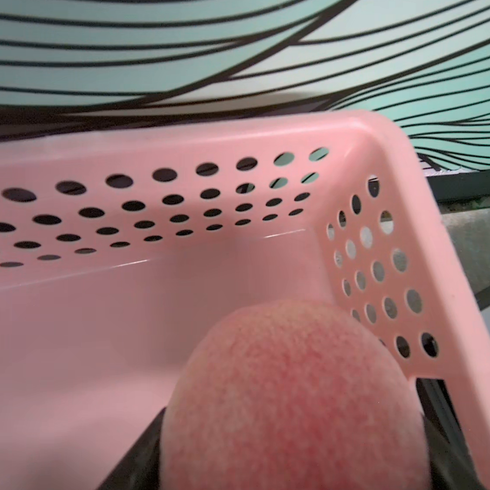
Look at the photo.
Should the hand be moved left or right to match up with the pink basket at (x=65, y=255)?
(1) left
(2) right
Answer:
1
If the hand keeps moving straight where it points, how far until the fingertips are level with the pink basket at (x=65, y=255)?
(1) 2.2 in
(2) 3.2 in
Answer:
1
